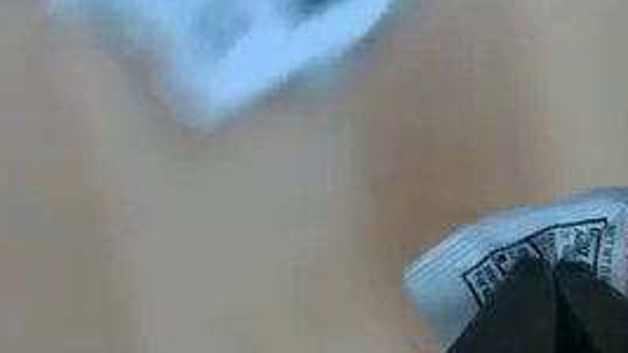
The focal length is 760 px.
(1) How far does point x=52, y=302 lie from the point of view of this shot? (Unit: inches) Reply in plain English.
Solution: The range from the camera to point x=52, y=302 is 5.7 inches.
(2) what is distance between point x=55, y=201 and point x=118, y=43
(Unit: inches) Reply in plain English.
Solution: From point x=55, y=201 to point x=118, y=43 it is 1.1 inches.
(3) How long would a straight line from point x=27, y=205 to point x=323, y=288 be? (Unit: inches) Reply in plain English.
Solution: The distance from point x=27, y=205 to point x=323, y=288 is 2.1 inches.
